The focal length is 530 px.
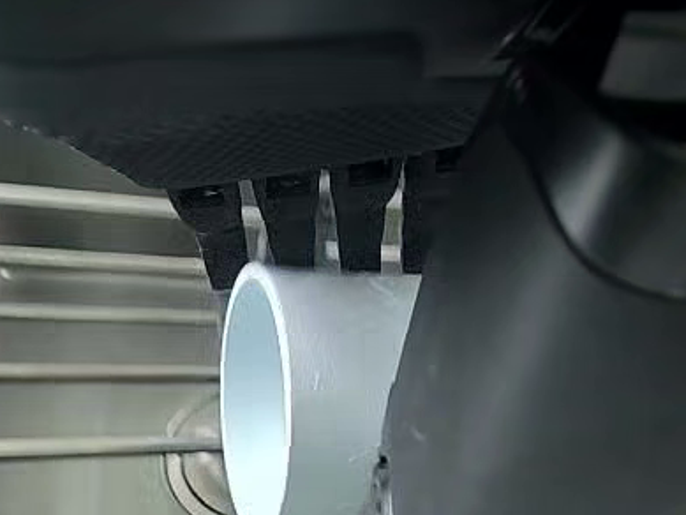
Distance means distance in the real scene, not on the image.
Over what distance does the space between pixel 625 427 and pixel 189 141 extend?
0.195 ft

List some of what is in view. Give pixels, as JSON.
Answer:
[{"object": "cup", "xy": [290, 410]}]

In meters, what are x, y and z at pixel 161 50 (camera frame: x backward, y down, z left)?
(-0.051, -0.020, 0.018)

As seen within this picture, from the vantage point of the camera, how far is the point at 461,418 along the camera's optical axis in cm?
6.4

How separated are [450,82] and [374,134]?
0.013m

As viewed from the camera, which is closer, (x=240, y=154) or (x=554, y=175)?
(x=554, y=175)

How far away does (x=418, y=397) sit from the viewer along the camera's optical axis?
0.071 m

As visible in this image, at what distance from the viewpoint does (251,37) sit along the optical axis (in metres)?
0.051

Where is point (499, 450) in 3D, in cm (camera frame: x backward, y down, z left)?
(-6.2, 2.2, -1.8)

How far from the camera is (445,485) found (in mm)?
69

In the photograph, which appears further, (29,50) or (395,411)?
(395,411)

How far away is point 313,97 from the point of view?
0.205 feet

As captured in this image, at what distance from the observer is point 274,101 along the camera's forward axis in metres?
0.062

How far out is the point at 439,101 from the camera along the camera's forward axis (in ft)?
0.217

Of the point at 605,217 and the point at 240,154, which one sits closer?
the point at 605,217

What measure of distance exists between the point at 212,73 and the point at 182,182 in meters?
0.030

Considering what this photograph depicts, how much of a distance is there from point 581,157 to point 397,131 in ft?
0.093

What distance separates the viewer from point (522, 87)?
0.055m
